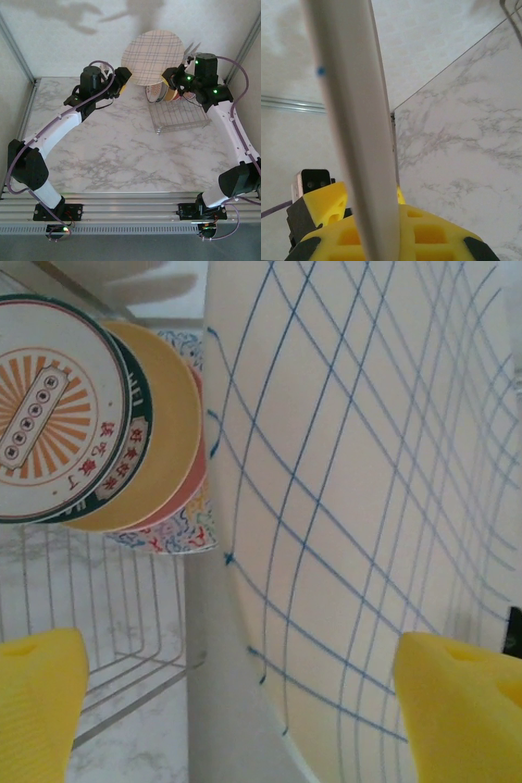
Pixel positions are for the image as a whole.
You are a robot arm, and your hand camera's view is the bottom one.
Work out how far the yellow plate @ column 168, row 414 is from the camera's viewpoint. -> About 37.3 centimetres.
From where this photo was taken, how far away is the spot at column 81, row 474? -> About 31.7 centimetres.
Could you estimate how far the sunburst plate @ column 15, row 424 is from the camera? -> About 32.4 centimetres.
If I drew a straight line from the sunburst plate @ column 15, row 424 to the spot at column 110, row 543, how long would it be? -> About 25.3 centimetres.
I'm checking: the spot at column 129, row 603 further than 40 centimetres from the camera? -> Yes.
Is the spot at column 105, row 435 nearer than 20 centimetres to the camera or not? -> No.
